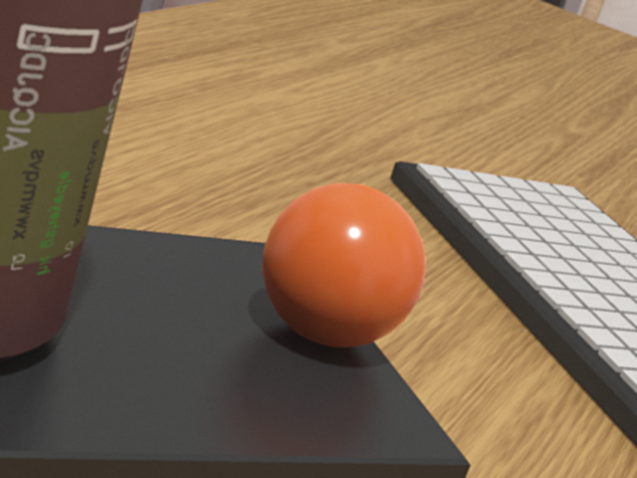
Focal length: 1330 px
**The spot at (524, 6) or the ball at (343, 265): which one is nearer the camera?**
the ball at (343, 265)

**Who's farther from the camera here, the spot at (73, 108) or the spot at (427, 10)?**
the spot at (427, 10)

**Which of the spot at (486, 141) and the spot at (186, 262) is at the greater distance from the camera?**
the spot at (486, 141)

